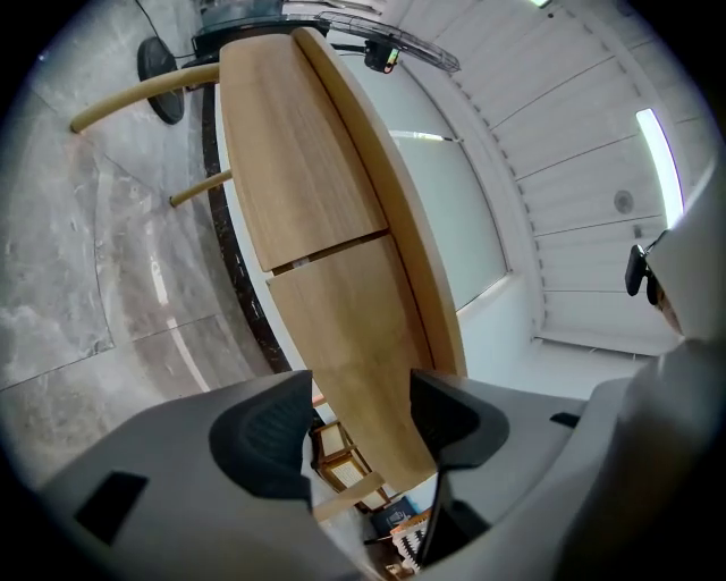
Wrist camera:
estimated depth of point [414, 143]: 154 centimeters
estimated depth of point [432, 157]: 161 centimeters
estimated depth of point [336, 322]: 17 centimeters
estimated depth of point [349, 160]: 17 centimeters
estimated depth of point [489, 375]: 147 centimeters
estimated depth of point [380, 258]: 19 centimeters
